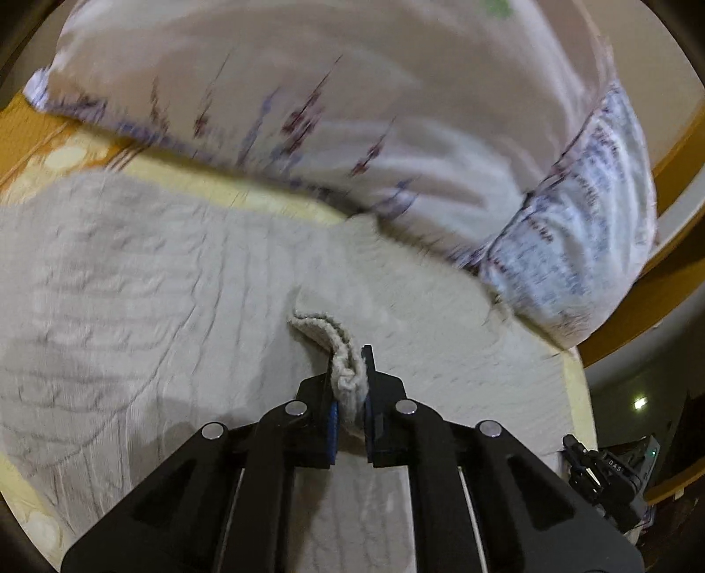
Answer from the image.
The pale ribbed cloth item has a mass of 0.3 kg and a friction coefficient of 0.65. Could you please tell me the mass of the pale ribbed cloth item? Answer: The mass of the pale ribbed cloth item is 0.3 kg.
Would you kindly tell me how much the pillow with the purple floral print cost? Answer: Its price can't be told from the photo.
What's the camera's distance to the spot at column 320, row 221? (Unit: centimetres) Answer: 19.2 centimetres
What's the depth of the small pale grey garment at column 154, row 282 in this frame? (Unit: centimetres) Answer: 10.0 centimetres
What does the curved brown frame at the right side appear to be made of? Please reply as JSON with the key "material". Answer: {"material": "wood"}
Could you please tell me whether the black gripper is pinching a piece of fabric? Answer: Yes, the black gripper is pinching a fold of pale fabric.
